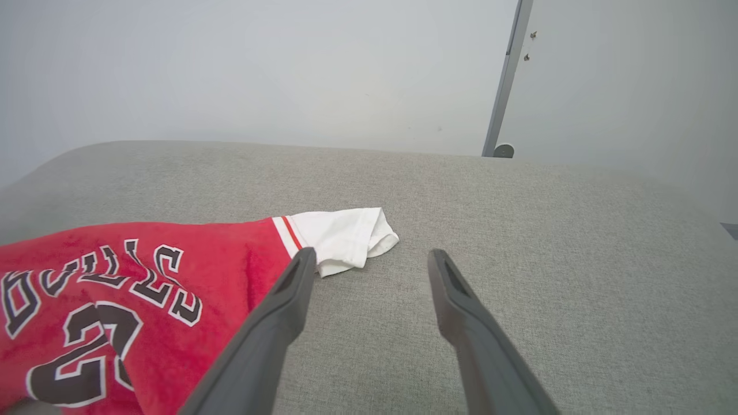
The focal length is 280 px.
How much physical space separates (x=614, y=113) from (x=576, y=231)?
46.5 cm

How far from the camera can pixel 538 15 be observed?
0.48 metres

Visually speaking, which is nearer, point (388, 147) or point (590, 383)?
point (590, 383)

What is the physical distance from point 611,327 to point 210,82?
2.570 feet

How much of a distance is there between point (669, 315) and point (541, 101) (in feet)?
1.65

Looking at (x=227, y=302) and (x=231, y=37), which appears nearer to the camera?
(x=227, y=302)

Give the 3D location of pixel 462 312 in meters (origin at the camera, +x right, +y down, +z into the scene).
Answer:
(0.026, 0.023, 0.079)

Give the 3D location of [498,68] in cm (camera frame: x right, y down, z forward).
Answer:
(22.6, -28.6, 49.5)

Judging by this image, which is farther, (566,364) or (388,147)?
(388,147)

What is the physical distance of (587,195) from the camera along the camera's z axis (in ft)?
1.08

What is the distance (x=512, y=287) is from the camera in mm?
235

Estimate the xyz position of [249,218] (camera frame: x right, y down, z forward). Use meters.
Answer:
(-0.132, -0.012, 0.311)

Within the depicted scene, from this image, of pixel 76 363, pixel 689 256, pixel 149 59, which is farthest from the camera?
pixel 149 59

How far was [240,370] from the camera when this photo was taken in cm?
6.0

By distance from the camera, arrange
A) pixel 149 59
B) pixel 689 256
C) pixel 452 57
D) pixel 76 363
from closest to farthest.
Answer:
pixel 76 363 → pixel 689 256 → pixel 452 57 → pixel 149 59

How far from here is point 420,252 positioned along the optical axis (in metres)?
0.27

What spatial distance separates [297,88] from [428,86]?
0.879ft

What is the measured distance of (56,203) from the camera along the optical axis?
0.37m

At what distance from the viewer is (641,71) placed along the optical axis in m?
0.50

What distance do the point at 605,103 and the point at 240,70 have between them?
747mm

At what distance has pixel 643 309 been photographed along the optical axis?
0.720 ft

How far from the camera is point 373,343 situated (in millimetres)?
209

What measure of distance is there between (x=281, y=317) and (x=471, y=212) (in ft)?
0.88
